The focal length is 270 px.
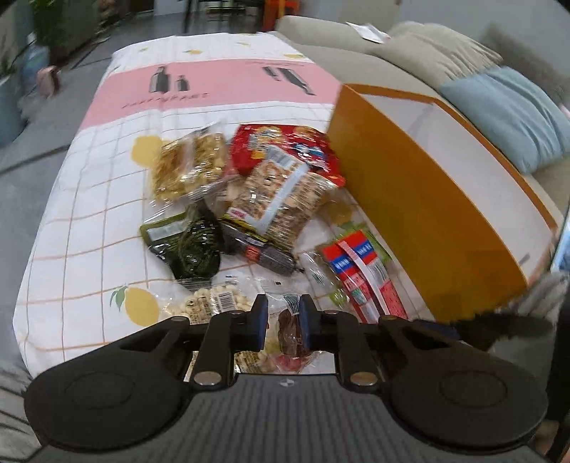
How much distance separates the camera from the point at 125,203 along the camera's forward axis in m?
0.241

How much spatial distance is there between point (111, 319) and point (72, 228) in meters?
0.116

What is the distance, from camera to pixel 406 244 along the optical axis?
9.46 inches

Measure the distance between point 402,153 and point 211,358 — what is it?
0.223m

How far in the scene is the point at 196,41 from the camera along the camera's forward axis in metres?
0.654

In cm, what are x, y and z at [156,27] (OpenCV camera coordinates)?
(-170.4, -273.9, 235.5)

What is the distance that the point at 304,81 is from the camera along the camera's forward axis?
518mm

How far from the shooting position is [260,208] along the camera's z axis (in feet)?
0.729

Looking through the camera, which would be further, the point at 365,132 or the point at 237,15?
the point at 237,15

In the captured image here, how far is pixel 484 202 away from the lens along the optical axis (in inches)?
11.25

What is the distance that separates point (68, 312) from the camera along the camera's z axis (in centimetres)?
16.5

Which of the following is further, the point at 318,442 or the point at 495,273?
the point at 495,273

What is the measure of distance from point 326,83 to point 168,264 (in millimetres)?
532

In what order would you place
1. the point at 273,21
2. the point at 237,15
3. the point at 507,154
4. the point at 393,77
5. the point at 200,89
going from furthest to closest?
the point at 237,15 > the point at 273,21 > the point at 393,77 > the point at 507,154 > the point at 200,89

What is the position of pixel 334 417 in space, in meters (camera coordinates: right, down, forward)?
(0.010, 0.039, 0.047)

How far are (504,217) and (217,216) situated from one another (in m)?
0.340

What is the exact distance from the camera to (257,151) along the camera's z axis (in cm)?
26.0
